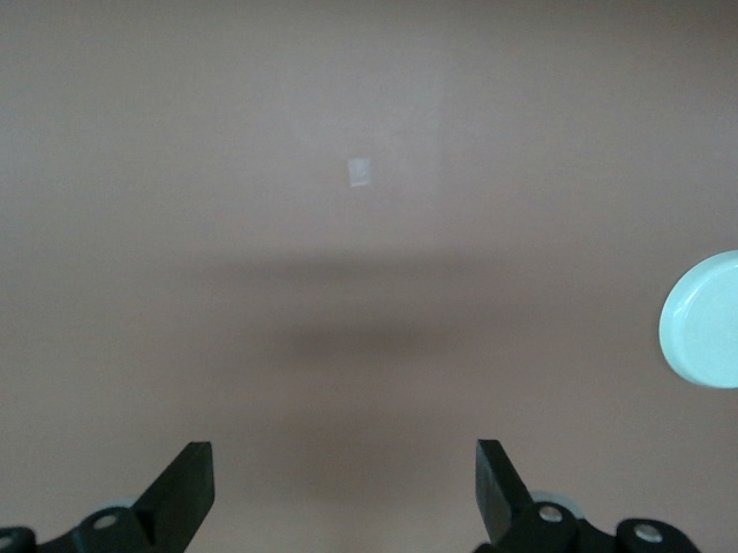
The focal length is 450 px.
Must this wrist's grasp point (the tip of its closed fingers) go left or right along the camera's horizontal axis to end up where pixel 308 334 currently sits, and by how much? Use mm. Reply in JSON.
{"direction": "left", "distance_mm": 69}

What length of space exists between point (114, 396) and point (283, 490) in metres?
0.248

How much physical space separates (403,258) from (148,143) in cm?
31.7

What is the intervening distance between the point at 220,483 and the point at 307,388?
180 millimetres

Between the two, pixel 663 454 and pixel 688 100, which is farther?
pixel 663 454

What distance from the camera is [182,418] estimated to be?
571 millimetres

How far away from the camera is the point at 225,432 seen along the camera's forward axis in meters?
0.575

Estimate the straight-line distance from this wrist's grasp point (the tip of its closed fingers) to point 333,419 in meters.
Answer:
0.429

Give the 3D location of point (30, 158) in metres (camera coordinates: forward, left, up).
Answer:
(0.498, 0.385, 0.139)

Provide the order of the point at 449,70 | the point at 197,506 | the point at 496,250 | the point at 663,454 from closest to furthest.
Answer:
the point at 197,506
the point at 449,70
the point at 496,250
the point at 663,454

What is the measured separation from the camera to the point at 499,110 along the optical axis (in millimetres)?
497

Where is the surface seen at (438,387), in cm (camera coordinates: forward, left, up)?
(56.9, -8.4, -13.5)

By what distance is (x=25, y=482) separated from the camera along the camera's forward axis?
0.584 meters

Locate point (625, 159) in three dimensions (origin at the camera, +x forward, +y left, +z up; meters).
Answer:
(0.513, -0.293, 0.141)

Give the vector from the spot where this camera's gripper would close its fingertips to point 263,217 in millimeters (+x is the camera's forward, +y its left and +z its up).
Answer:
(355, 116, 137)

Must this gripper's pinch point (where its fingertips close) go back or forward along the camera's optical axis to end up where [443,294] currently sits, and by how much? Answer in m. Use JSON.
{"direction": "forward", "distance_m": 0.381}

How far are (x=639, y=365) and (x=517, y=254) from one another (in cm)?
22.5

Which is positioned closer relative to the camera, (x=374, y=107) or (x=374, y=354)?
(x=374, y=107)

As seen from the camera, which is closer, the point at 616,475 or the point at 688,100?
the point at 688,100

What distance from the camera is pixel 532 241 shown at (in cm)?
53.3

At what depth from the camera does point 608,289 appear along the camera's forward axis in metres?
0.549

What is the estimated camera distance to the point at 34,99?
484 mm

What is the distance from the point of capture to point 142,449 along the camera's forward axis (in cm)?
57.8

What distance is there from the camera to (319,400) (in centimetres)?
56.8

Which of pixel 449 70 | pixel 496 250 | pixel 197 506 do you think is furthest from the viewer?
pixel 496 250

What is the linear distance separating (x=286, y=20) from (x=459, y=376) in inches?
17.98

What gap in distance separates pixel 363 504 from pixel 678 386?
0.444 m
